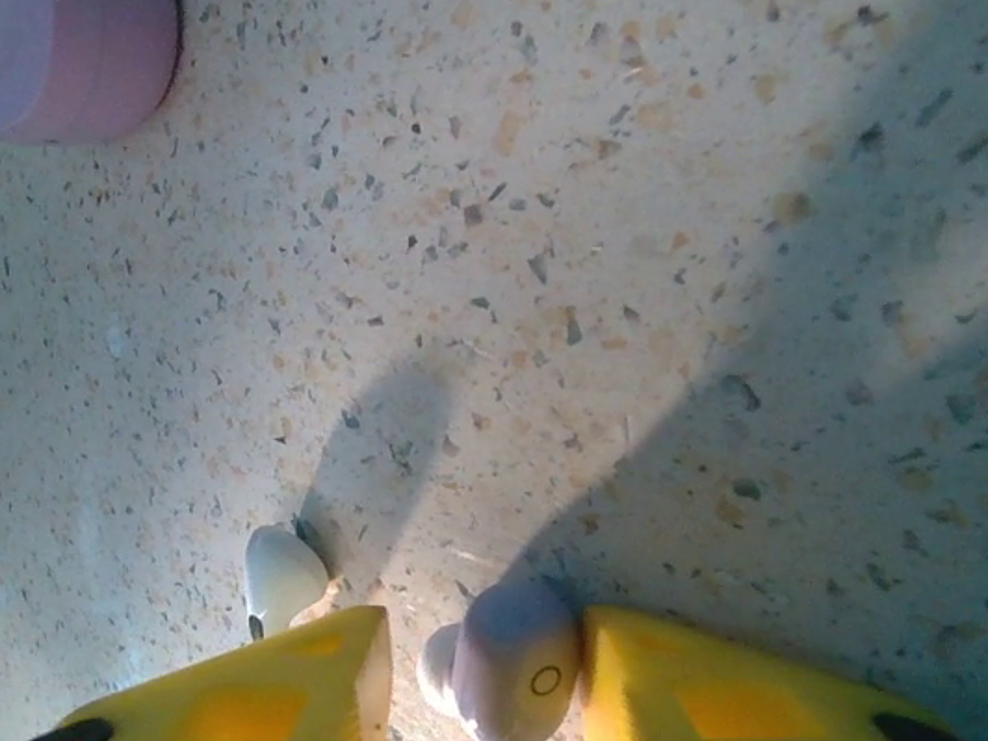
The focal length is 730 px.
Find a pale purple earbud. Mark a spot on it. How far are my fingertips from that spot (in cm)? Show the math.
Where the fingertips would meet: at (485, 643), depth ≈ 9.3 cm
Pale purple earbud: at (511, 665), depth ≈ 8.6 cm
Ahead = object depth − fingertip depth = 8.6 − 9.3 = -0.7 cm
Right of the fingertips ≈ 0.3 cm
Down from the fingertips ≈ 0.0 cm
Total distance = √(ahead² + right² + down²) = √((-0.7)² + 0.3² + 0.0²) = 0.8 cm
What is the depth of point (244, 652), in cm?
7.7
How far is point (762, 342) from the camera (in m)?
0.07
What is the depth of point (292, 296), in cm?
12.4
